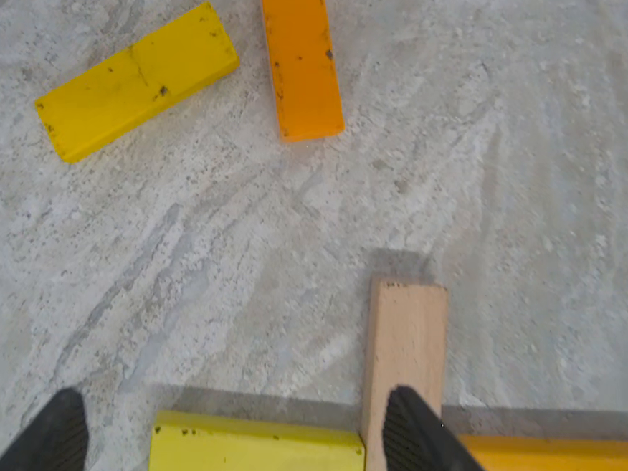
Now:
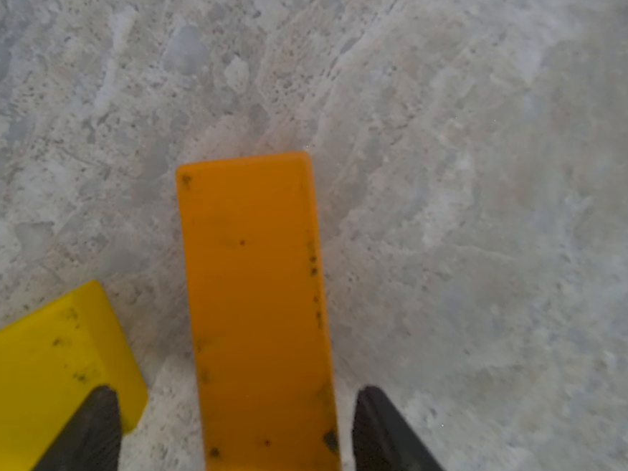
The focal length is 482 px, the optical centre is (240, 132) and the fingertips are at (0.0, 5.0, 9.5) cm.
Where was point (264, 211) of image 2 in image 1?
out of view
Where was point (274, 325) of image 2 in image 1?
[301, 6]
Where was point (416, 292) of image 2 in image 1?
[366, 7]
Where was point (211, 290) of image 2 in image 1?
out of view
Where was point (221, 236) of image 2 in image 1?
out of view
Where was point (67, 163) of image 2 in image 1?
out of view
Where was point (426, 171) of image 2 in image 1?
out of view
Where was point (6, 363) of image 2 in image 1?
[177, 31]
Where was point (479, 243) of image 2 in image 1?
out of view
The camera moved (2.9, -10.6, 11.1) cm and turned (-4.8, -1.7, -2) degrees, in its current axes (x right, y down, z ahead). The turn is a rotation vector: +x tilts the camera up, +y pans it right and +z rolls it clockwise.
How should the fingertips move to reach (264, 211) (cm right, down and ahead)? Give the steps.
Same point in image 1: out of view, so can't triangulate
Estimated depth ~ 9.8 cm
Right of the camera = (x - centre x) * depth / focal length = (264 - 240) * 9.8 / 482 = 0.5 cm
Down from the camera = (y - centre y) * depth / focal length = (211 - 132) * 9.8 / 482 = 1.6 cm
Offset = (right, down, depth) - fingertips = (0.5, 1.6, 9.8) - (0.0, 5.0, 9.5) = (0.5, -3.4, 0.3) cm
Between the fingers? no
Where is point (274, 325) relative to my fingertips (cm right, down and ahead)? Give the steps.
Same point in image 1: (301, 6)
Lens distortion: small, but non-square pixels can throw off triangulation
Estimated depth ~ 9.8 cm
Right of the camera ~ 0.7 cm
Down from the camera ~ 3.7 cm
Offset = (right, down, depth) - fingertips = (0.7, 3.7, 9.8) - (0.0, 5.0, 9.5) = (0.7, -1.3, 0.3) cm
Between the fingers? maybe
